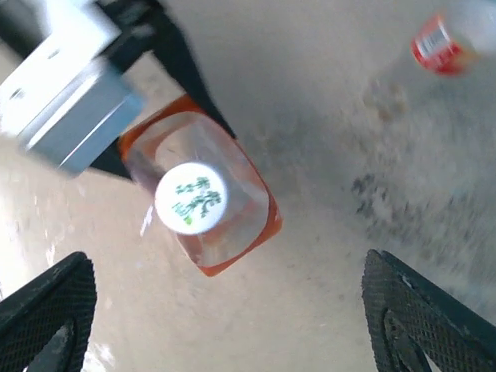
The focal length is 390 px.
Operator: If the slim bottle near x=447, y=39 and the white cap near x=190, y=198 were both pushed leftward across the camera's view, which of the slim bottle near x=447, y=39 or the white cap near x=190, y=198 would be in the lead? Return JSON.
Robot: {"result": "the white cap"}
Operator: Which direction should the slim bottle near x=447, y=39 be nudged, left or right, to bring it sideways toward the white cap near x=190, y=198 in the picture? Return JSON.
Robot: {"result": "left"}
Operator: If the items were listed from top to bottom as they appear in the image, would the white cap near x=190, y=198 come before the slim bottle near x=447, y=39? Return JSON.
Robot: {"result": "no"}
